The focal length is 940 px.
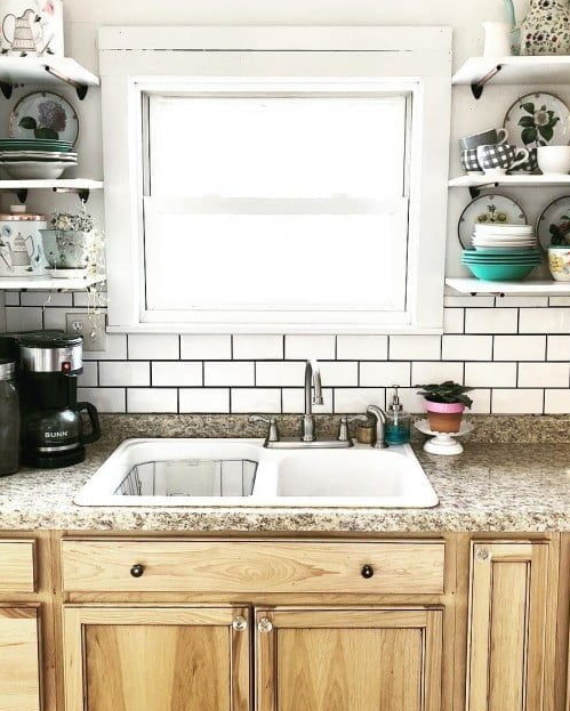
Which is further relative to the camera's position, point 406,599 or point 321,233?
point 321,233

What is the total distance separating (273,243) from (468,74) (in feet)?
2.43

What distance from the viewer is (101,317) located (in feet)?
9.25

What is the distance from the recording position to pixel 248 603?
222 cm

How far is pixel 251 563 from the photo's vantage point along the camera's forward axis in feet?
7.24

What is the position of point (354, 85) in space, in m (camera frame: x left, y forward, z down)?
(-0.20, 2.72, -0.78)

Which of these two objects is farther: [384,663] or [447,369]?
[447,369]

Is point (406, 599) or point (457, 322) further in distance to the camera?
point (457, 322)

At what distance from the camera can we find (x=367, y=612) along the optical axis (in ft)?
7.26

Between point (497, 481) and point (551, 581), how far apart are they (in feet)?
1.03

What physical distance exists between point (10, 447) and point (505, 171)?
1.50 m

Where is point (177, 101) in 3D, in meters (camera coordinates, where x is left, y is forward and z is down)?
(0.32, 2.81, -0.76)

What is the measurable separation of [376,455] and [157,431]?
0.67m

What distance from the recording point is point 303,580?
2.21 m

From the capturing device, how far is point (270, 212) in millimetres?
2819

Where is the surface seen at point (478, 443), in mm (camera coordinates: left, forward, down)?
(-581, 2817, 265)

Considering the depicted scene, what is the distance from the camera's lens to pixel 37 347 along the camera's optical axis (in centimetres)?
254

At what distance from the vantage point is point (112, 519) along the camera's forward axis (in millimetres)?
2187

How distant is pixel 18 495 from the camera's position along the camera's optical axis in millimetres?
2305

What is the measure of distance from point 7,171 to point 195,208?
55cm

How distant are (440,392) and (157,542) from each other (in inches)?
37.8
